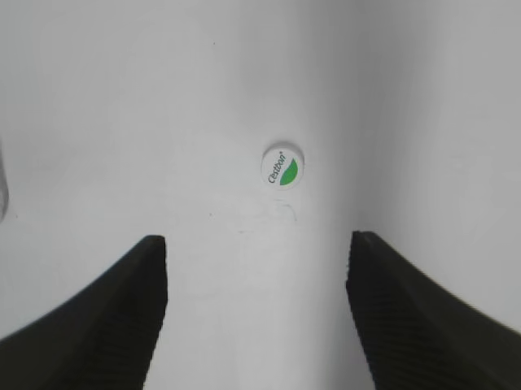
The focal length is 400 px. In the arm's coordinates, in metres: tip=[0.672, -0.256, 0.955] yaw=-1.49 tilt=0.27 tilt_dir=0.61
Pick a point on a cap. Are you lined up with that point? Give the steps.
Cap: pixel (282, 167)
Spot straight below the gripper: (286, 171)
Gap right in the picture ≈ -0.003 m
Gap up in the picture ≈ 0.003 m
Picture right, in the arm's axes = (cos(yaw), sin(yaw)) = (cos(-1.49), sin(-1.49)) = (0.081, -0.997)
Picture up, in the arm's axes = (-sin(yaw), cos(yaw)) = (0.997, 0.081)
Move = gap right × picture right + gap up × picture up = -0.003 × (0.081, -0.997) + 0.003 × (0.997, 0.081) = (0.003, 0.003) m
Target = tip + move = (0.672, -0.256) + (0.003, 0.003) = (0.675, -0.253) m
Distance to move = √(0.003² + 0.003²) = 0.004 m
Lined up (within 0.02 m)? 0.004 < 0.02, so yes
